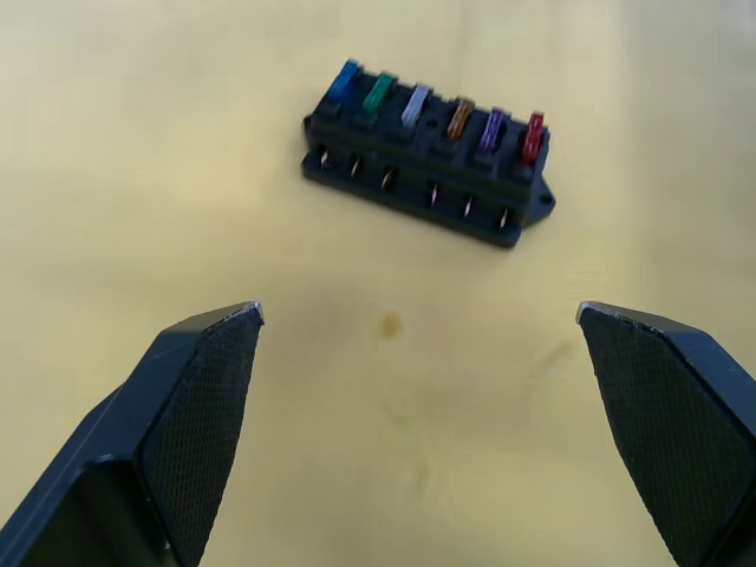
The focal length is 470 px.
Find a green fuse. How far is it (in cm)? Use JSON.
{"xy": [373, 99], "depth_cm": 17.5}
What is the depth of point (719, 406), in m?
0.061
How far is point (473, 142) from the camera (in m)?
0.176
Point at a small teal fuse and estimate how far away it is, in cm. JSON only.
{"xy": [339, 88], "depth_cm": 18.0}
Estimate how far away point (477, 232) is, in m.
0.182
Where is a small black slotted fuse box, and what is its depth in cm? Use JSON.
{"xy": [455, 164], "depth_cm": 17.0}
